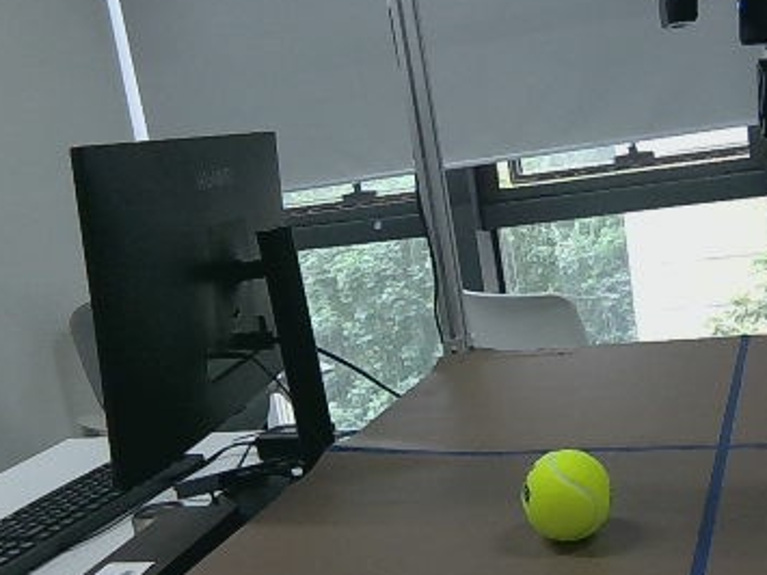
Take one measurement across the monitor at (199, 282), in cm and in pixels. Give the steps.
Actual size ≈ 31.3 cm
Endpoints: (181, 140), (219, 427)
Size in the image = sqrt((219 - 181)^2 + (427 - 140)^2) = 290 px
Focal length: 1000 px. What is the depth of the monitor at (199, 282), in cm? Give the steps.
Distance from the camera = focal length * actual size / size in the image = 1000 * 31.3 / 290 = 107.9 cm
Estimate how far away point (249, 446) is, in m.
1.333
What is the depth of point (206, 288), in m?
1.097
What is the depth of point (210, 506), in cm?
104.4
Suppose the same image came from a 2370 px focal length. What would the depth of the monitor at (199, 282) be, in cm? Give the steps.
Distance from the camera = focal length * actual size / size in the image = 2370 * 31.3 / 290 = 255.8 cm
